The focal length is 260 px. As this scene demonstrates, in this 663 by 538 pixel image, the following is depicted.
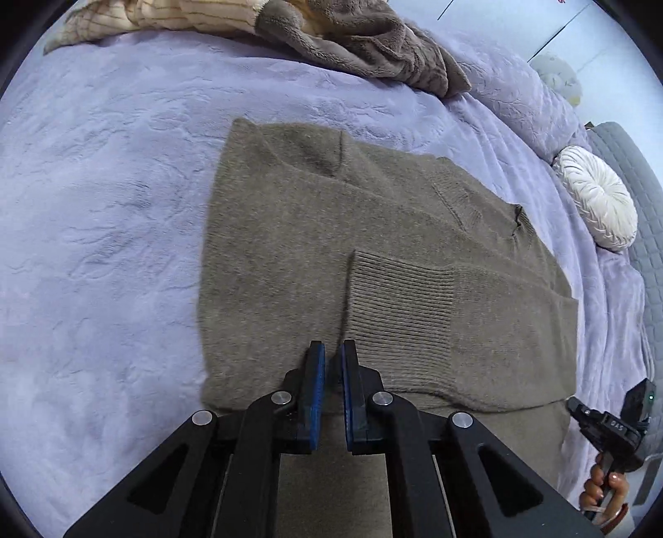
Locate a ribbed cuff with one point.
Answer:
(397, 306)

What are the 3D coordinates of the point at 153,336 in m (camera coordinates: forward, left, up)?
(0.099, 0.087, -0.028)

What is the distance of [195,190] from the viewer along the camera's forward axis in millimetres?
126

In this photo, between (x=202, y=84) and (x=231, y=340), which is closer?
(x=231, y=340)

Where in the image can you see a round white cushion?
[597,198]

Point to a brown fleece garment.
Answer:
(373, 45)

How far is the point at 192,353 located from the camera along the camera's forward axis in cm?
10.5

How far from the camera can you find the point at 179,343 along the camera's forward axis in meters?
0.10

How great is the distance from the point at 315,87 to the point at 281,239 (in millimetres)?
167

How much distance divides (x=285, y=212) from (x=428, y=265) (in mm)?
93

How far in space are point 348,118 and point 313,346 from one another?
183mm

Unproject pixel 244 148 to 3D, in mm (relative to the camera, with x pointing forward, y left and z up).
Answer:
(125, 50, 74)

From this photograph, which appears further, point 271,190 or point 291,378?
point 271,190

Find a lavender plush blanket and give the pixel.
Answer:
[103, 206]

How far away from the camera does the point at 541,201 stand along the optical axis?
0.34 meters

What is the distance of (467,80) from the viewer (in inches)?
10.47

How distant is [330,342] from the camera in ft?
0.41

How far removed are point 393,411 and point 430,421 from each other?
0.01 m

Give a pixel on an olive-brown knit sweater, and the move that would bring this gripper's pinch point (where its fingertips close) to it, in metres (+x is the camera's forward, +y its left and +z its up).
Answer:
[311, 231], offset (0.006, 0.012, 0.061)

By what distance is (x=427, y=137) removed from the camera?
0.23 m

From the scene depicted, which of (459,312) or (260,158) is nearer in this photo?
(260,158)

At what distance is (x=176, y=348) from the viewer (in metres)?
0.10
